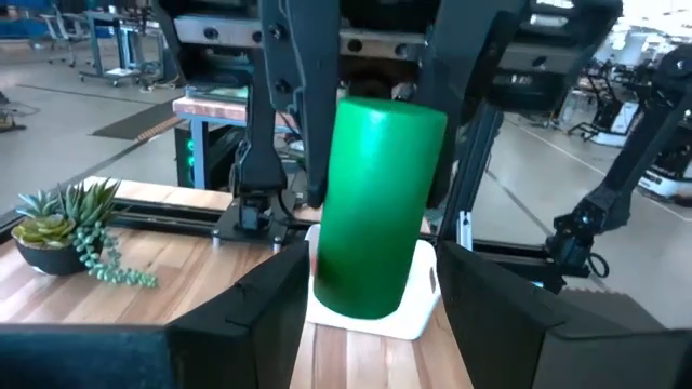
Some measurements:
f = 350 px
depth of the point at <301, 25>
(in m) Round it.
The distance between the lens and the point at <301, 25> is 0.12 metres.
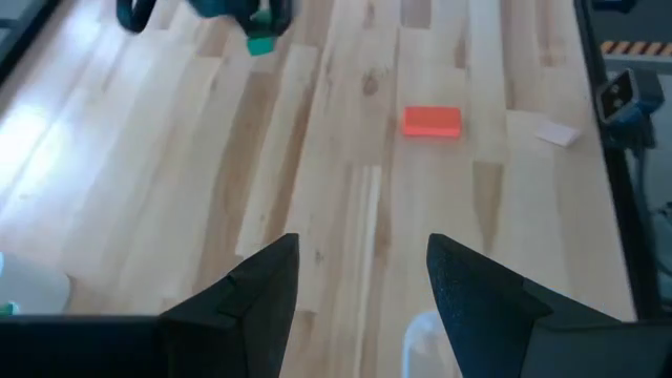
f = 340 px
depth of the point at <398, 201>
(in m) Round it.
The distance between the lens and the point at <398, 201> is 0.34 metres.
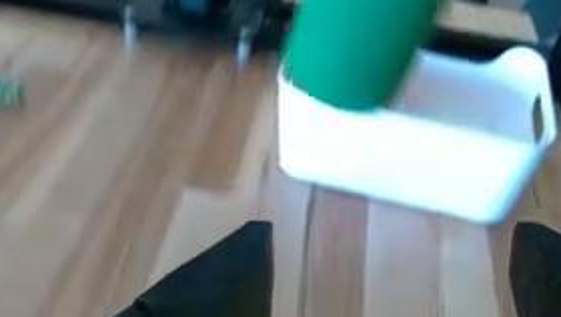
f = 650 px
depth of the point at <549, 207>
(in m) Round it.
The distance between the lens and the point at <549, 207> is 0.49 metres.
